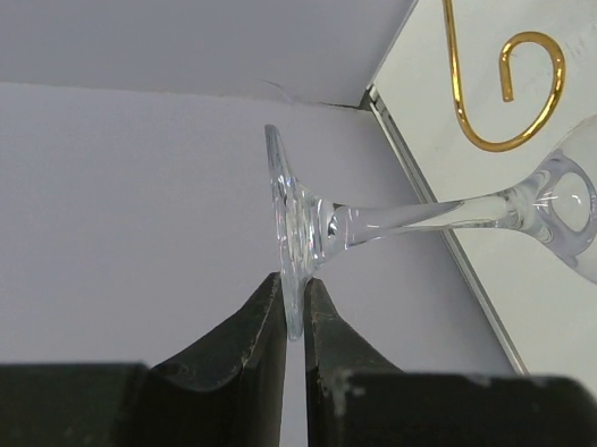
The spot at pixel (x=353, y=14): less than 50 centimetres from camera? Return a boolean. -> False
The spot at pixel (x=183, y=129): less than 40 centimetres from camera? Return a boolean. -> False
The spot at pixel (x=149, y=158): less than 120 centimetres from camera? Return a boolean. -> True
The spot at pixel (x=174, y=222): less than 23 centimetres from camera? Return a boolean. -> False
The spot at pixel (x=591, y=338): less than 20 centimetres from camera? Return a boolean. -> False
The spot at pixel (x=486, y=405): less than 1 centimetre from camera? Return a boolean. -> False
